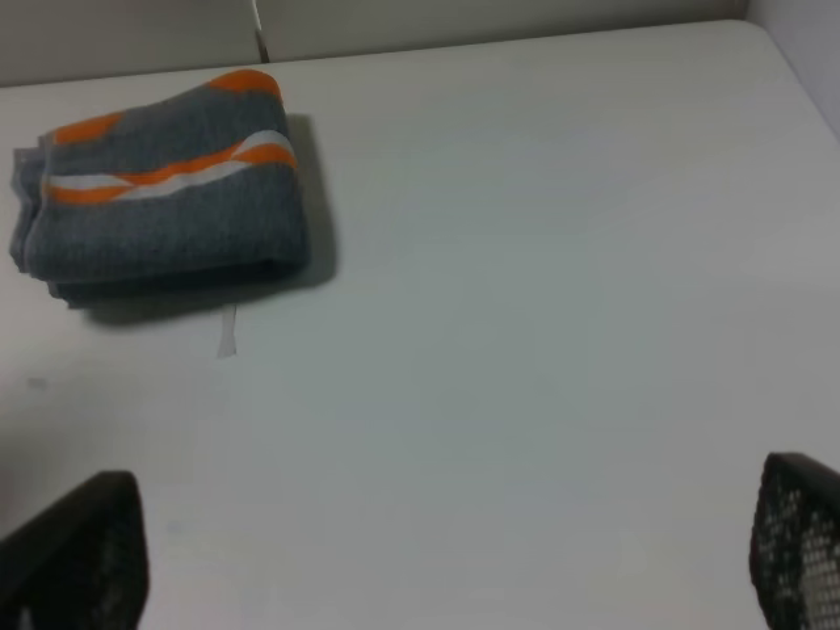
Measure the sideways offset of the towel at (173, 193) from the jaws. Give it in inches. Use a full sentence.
The left/right displacement of the towel at (173, 193) relative to the tool tip is 6 inches to the left.
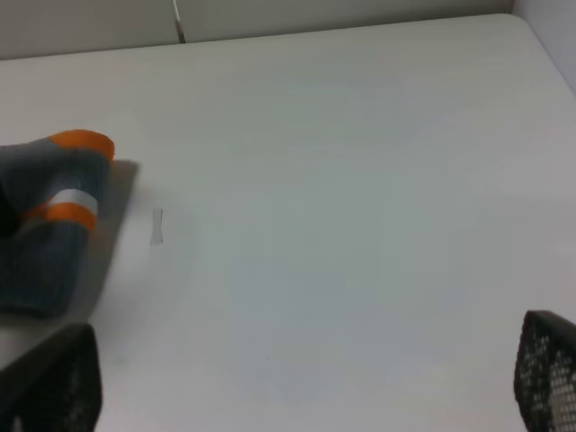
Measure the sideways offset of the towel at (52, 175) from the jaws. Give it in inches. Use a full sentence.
The left/right displacement of the towel at (52, 175) relative to the tool tip is 8 inches to the left.
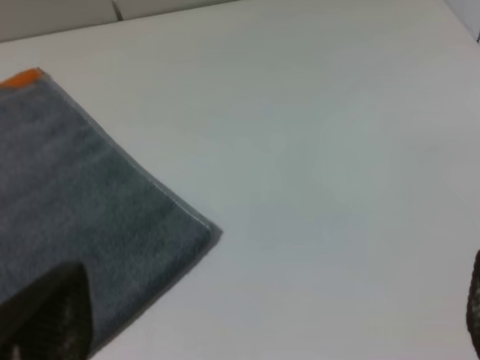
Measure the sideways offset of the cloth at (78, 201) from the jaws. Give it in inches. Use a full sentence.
The left/right displacement of the cloth at (78, 201) relative to the tool tip is 7 inches to the left.
